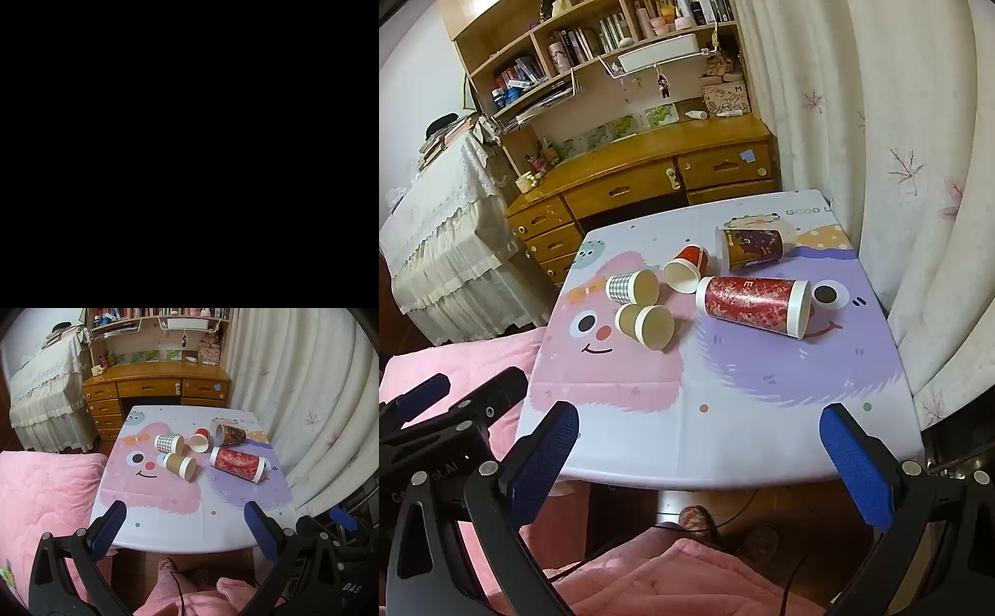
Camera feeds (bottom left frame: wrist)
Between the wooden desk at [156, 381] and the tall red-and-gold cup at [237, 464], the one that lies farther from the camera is the wooden desk.
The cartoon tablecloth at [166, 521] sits 43 cm from the camera.
